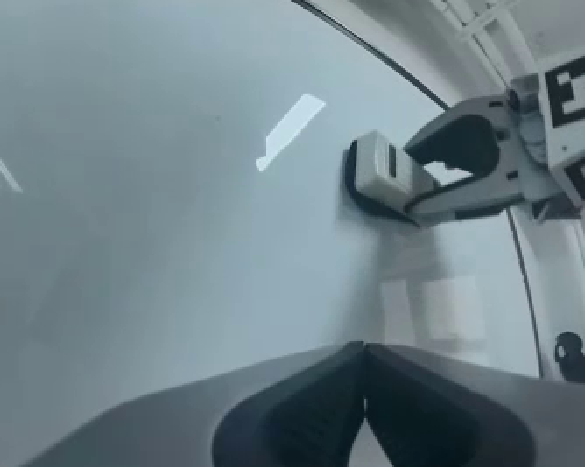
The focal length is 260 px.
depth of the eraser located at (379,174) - 18.6 cm
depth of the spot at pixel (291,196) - 18.9 cm
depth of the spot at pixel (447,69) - 138.5 cm
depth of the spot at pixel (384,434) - 8.6 cm
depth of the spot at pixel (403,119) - 29.6 cm
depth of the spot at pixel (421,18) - 142.8 cm
